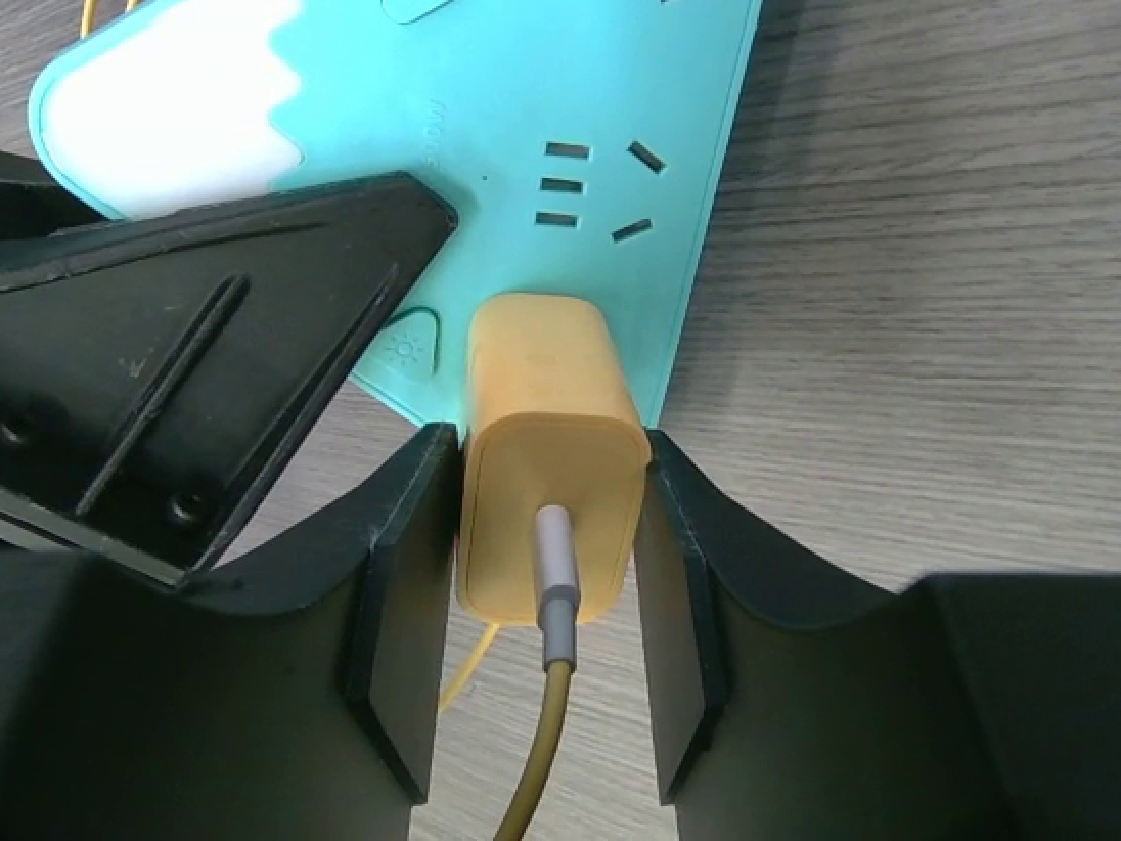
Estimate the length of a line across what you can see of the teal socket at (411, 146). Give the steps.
Real span ≈ 11.4 cm
Opposite edges: (35, 146), (727, 146)
Span in pixels = 727 - 35 = 692 px
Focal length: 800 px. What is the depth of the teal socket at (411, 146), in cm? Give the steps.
Depth = focal length · real span / span in pixels = 800 · 11.4 / 692 = 13.2 cm
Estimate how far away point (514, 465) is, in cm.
11.8
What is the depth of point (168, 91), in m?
0.12
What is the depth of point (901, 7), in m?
0.14
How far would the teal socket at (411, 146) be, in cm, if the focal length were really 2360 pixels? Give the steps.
Depth = focal length · real span / span in pixels = 2360 · 11.4 / 692 = 38.9 cm
